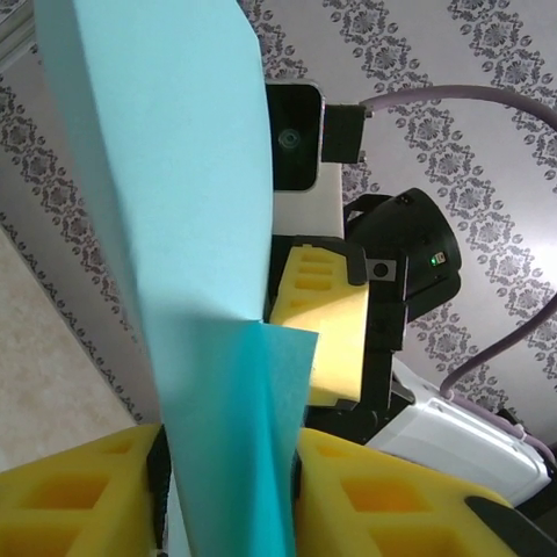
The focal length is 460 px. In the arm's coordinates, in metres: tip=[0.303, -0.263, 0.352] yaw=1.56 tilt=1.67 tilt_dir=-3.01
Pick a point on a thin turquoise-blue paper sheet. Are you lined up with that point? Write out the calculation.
Thin turquoise-blue paper sheet: at (156, 80)
Going straight down, the gripper lands: left of the picture
Error right in the picture ≈ -0.065 m (measured in the arm's xy plane; from this camera angle, the point appears right of the landing spot)
Error up in the picture ≈ 0.004 m
Picture right, in the arm's axes = (cos(yaw), sin(yaw)) = (cos(1.56), sin(1.56)) = (0.011, 1.000)
Picture up, in the arm's axes = (-sin(yaw), cos(yaw)) = (-1.000, 0.011)
Move = error right × picture right + error up × picture up = -0.065 × (0.011, 1.000) + 0.004 × (-1.000, 0.011) = (-0.005, -0.065) m
New position = tip + move = (0.303, -0.263) + (-0.005, -0.065) = (0.298, -0.328) m
Distance to move = √((-0.005)² + (-0.065)²) = 0.065 m
Lined up (within 0.02 m)? 0.065 ≥ 0.02, so no
